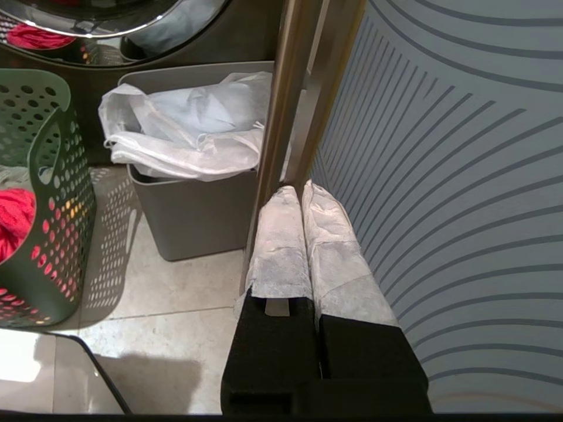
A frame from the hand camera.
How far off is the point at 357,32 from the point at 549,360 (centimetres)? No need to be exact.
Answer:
Roughly 28 cm.
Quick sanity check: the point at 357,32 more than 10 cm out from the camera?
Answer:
yep
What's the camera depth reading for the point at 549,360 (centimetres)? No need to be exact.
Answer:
Estimated at 19 cm.
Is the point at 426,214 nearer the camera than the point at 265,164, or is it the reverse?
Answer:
The point at 426,214 sits closer.
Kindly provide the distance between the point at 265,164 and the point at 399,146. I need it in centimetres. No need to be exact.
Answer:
Close to 13 cm.
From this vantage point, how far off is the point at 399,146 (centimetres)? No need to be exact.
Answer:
It's 29 cm away.
